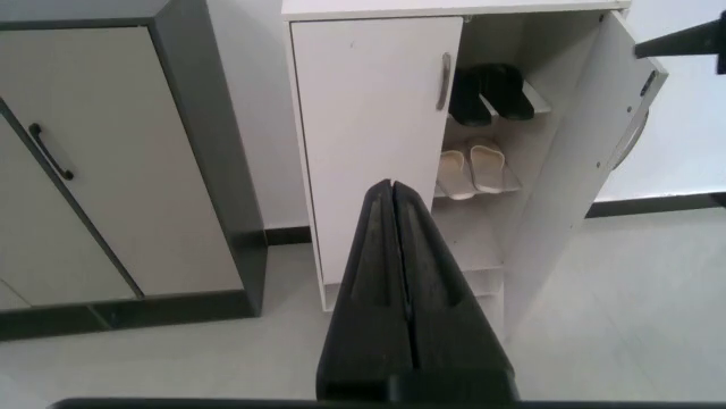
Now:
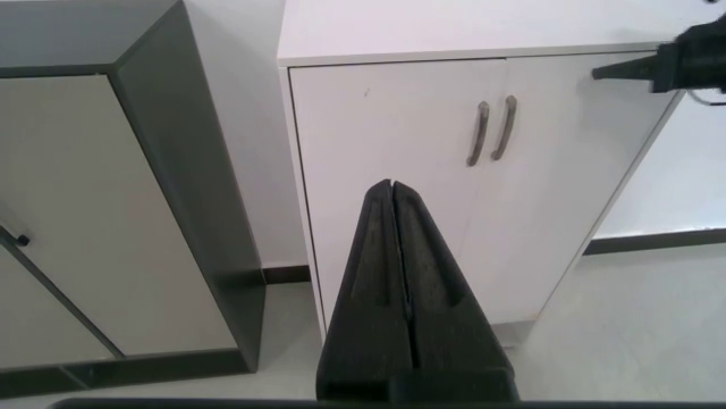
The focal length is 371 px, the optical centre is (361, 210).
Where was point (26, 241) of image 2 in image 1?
[71, 176]
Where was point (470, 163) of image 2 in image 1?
[438, 107]
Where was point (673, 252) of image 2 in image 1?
[640, 218]
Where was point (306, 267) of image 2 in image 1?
[307, 228]
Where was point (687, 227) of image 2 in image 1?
[652, 195]
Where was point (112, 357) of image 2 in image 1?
[134, 296]
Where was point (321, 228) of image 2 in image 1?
[317, 169]
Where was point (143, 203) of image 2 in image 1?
[170, 143]
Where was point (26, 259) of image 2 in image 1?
[68, 193]
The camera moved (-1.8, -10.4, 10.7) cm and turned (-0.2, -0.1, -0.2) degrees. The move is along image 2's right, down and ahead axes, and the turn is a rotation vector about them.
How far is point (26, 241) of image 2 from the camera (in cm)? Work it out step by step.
Match in image 1: (71, 176)
Lens distortion: small
Without the rotation = (71, 176) rotated by (0.2, 0.1, 0.2) degrees = (72, 174)
Parallax in y = 174 - 241 = -67 px
Pixels from centre = 174 - 210 = -36 px
Depth = (focal length * move down - pixels from centre * move ahead) / parallax = (371 * (-10.4) - (-36) * 10.7) / (-67) = (-3858.4 - (-385.2)) / (-67) = -3473.2 / (-67) = 51.8 cm
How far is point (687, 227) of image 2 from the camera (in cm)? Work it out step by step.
Match in image 1: (652, 195)
Lens distortion: small
Without the rotation = (652, 195) rotated by (0.2, 0.1, 0.2) degrees = (653, 195)
Parallax in x = 653 - 687 = -34 px
Pixels from centre = 653 - 361 = 292 px
Depth = (focal length * move right - pixels from centre * move ahead) / parallax = (371 * (-1.8) - 292 * 10.7) / (-34) = (-667.8 - 3124.4) / (-34) = -3792.2 / (-34) = 111.5 cm
